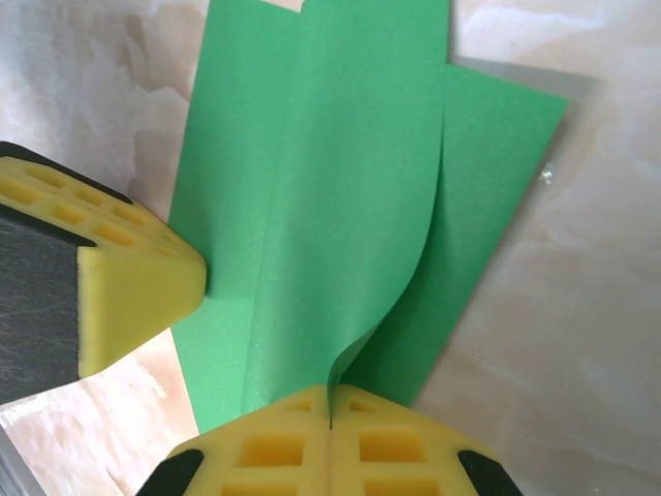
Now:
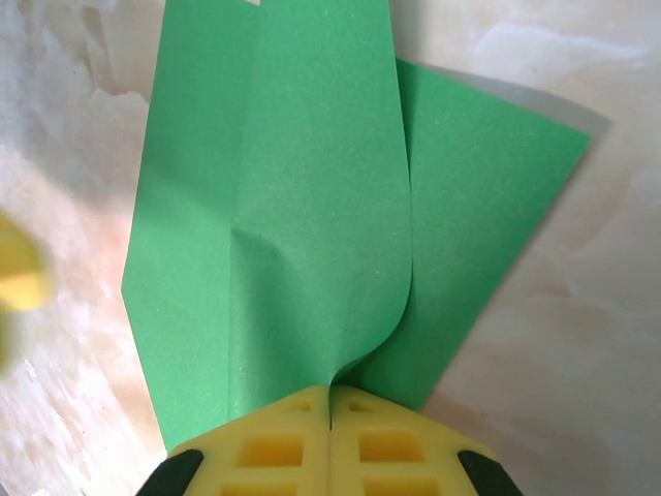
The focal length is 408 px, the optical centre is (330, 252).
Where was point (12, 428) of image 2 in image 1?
[44, 412]
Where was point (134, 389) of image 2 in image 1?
[163, 363]
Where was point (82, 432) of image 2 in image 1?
[110, 410]
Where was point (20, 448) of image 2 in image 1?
[50, 433]
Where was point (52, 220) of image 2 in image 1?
hidden
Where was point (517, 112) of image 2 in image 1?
[500, 81]
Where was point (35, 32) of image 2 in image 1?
[84, 41]
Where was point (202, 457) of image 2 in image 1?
on the gripper
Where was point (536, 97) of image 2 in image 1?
[515, 68]
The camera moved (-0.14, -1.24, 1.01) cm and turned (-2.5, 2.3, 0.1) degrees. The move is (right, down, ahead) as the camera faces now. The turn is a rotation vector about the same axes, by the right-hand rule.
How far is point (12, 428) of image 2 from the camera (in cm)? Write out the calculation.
Same point in image 1: (44, 412)
Lens distortion: small
Corrected for the turn = (44, 412) rotated by (2.5, -2.3, -0.1) degrees = (24, 397)
Shift in y = 397 - 428 = -31 px
Pixels from centre = 397 - 252 = 145 px
Depth = (focal length * move down - pixels from centre * move ahead) / shift = (408 * (-1.24) - 145 * 1.01) / (-31) = (-505.92 - 146.45) / (-31) = -652.37 / (-31) = 21.0 cm
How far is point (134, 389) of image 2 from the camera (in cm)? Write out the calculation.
Same point in image 1: (163, 363)
Lens distortion: small
Corrected for the turn = (163, 363) rotated by (2.5, -2.3, -0.1) degrees = (146, 346)
Shift in y = 346 - 389 = -43 px
Pixels from centre = 346 - 252 = 94 px
Depth = (focal length * move down - pixels from centre * move ahead) / shift = (408 * (-1.24) - 94 * 1.01) / (-43) = (-505.92 - 94.94) / (-43) = -600.86 / (-43) = 14.0 cm
